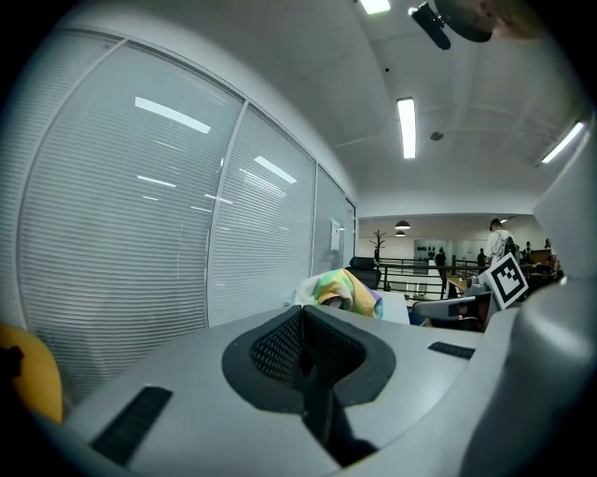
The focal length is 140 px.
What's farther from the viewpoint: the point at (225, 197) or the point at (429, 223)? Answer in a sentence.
I think the point at (429, 223).
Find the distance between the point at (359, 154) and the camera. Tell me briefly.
2.81 meters, roughly.
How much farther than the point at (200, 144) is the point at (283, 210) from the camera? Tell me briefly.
Roughly 0.59 meters farther from the camera.
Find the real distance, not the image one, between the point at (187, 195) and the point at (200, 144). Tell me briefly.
Estimated: 0.31 meters.
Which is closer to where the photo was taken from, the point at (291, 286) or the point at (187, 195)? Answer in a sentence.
It looks like the point at (187, 195) is nearer.
